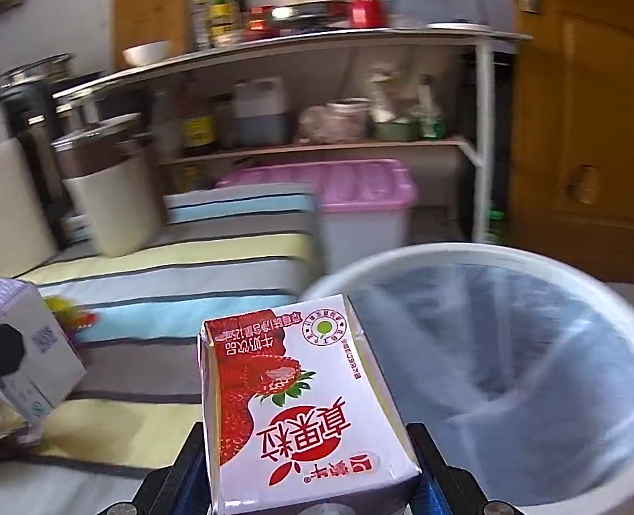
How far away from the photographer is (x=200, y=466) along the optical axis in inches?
3.46

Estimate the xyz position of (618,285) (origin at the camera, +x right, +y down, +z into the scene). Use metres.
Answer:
(1.013, 0.042, 1.112)

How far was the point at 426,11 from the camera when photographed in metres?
0.97

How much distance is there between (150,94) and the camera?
1.25 meters

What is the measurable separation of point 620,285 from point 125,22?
6.298 feet

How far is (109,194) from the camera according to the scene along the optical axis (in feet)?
1.20

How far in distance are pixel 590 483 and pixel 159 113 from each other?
1.40m

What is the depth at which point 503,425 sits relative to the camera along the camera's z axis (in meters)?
0.31

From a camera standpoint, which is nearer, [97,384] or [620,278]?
[97,384]

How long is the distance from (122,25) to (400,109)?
1009mm

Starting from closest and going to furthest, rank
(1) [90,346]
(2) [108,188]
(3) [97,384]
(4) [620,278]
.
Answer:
(3) [97,384] < (1) [90,346] < (2) [108,188] < (4) [620,278]

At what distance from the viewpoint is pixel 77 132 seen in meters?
0.37

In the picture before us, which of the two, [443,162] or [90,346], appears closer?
[90,346]

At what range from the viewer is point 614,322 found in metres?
0.23

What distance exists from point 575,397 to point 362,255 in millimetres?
765

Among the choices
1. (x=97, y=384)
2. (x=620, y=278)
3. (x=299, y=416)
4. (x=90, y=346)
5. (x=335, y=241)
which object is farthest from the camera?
(x=620, y=278)

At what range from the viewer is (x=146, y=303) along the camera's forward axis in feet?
1.00

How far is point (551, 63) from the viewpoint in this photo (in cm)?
88.2

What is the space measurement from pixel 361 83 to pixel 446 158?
37.2 centimetres

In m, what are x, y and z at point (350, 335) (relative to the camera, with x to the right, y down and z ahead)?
(0.010, 0.023, 0.122)

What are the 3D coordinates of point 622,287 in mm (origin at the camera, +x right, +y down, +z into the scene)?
(1023, 50, 1103)

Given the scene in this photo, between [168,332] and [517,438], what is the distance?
0.960ft

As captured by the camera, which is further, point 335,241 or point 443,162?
point 443,162
